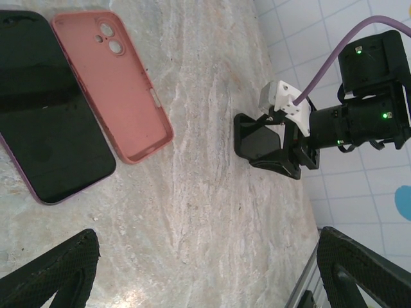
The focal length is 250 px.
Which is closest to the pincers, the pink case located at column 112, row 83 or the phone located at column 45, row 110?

the phone

